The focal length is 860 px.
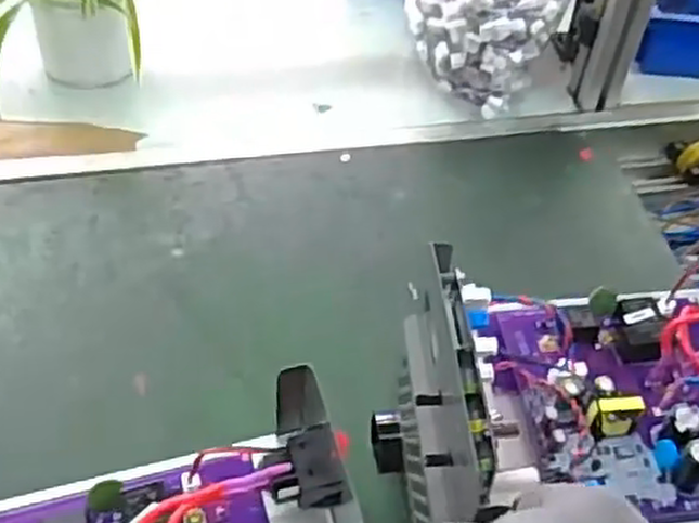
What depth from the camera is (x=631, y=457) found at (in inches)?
16.97

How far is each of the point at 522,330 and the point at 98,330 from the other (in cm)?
32.1

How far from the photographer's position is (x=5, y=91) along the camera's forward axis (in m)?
0.837

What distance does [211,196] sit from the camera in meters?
0.735

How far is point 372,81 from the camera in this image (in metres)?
0.956

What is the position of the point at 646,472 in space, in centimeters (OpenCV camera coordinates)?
(14.8, 10.5, 42.6)

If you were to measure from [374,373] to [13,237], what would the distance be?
316 mm

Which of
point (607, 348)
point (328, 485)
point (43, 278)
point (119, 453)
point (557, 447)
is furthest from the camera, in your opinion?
point (43, 278)

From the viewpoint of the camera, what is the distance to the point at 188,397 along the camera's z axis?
596mm

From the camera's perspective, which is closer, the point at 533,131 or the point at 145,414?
the point at 145,414

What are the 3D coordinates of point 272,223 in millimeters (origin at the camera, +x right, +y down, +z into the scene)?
(-63, -31, 712)

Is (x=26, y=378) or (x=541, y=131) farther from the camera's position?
(x=541, y=131)

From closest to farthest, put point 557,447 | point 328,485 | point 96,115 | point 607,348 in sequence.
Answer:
point 328,485 → point 557,447 → point 607,348 → point 96,115

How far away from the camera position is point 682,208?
85.0 cm

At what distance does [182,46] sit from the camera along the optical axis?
84.5 centimetres

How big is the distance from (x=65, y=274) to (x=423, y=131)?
1.176 ft

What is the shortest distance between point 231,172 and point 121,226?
0.108 m

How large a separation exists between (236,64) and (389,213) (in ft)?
0.982

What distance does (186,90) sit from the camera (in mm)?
865

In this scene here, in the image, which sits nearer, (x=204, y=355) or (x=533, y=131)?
(x=204, y=355)

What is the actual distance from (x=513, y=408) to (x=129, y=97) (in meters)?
0.527

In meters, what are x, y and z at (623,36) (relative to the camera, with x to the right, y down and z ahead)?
(0.253, -0.208, 0.783)

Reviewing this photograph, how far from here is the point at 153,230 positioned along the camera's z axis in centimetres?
70.1
